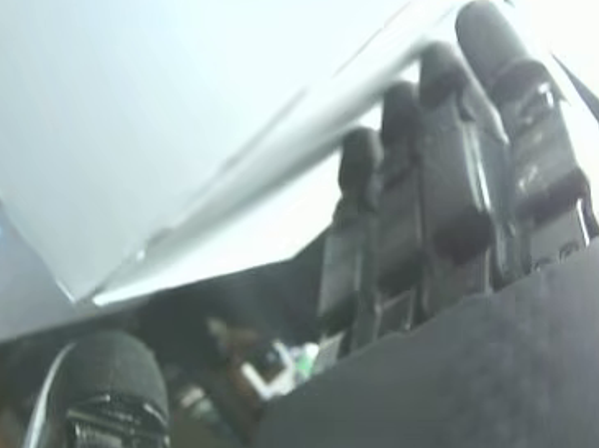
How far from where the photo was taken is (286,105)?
0.13m

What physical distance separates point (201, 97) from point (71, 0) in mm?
43

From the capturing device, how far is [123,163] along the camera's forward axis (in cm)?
13.9

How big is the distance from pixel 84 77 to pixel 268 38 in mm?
48

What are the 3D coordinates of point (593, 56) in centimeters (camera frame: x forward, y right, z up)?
(40.0, 22.9, 13.1)

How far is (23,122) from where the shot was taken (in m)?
0.15

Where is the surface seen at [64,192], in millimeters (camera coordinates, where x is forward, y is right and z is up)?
(144, -58, 8)

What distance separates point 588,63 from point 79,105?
40.1 centimetres

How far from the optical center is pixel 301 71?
126mm

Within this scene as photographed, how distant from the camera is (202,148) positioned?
13.3 cm

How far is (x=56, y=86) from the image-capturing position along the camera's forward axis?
14.4 cm

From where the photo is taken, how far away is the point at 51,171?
0.14 metres

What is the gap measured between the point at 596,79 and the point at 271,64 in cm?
38.7

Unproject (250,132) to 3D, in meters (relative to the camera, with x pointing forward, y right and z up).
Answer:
(0.130, -0.011, 0.022)

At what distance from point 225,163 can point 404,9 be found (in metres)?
0.05

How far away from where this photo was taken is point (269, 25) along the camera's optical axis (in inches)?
5.06

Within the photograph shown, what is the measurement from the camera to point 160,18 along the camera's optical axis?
0.447ft

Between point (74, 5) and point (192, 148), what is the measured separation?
48 millimetres
